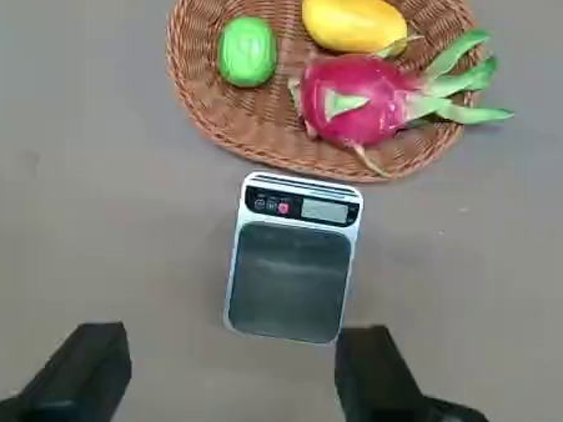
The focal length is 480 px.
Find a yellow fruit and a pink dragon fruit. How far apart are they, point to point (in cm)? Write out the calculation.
Yellow fruit: pixel (346, 23), depth ≈ 51.7 cm
Pink dragon fruit: pixel (355, 100), depth ≈ 46.3 cm
Gap across the image ≈ 9.3 cm
Depth gap = 51.7 − 46.3 = 5.4 cm
Straight-line distance = √(gap across the image² + depth gap²) = √(9.3² + 5.4²) = 10.8 cm
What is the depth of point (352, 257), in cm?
58.8
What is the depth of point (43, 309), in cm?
63.2
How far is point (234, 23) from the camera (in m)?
0.52
